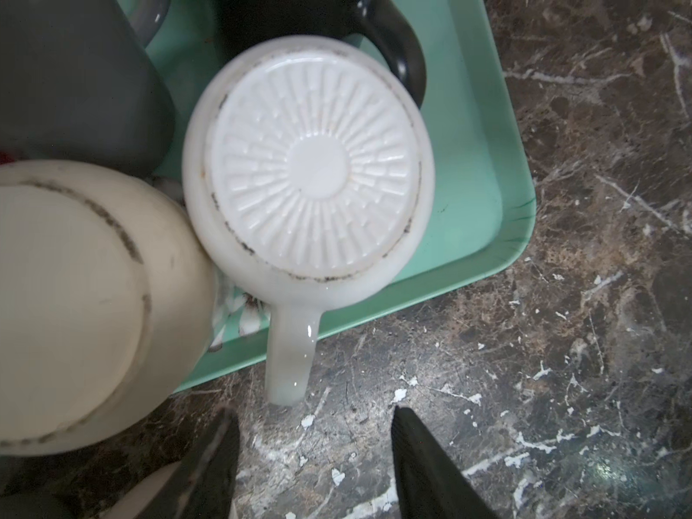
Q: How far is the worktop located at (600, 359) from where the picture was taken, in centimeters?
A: The worktop located at (600, 359) sits about 24.5 centimeters away.
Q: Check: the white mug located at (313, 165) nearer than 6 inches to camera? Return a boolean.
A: True
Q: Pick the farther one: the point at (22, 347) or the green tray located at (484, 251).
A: The green tray located at (484, 251), by depth.
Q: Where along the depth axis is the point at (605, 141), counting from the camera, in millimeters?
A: Maybe 253 millimeters.
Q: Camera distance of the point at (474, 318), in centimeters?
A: The point at (474, 318) sits about 21.8 centimeters away.
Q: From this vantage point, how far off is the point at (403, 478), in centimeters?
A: Somewhere near 8.6 centimeters.
